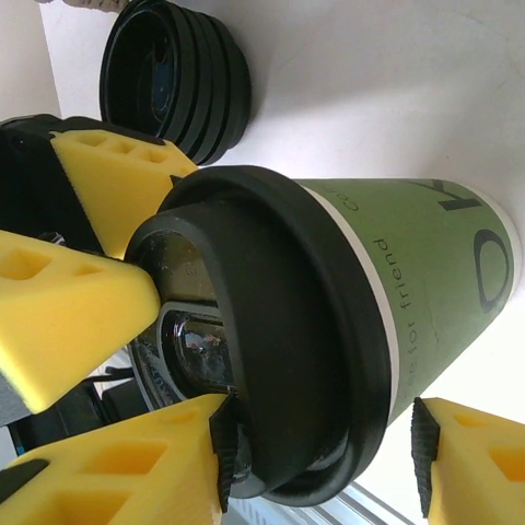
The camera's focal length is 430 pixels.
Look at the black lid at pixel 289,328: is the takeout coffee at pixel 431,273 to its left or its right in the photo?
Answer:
right
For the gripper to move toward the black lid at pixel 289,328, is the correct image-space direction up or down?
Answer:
up
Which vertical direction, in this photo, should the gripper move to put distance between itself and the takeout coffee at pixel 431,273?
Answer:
down
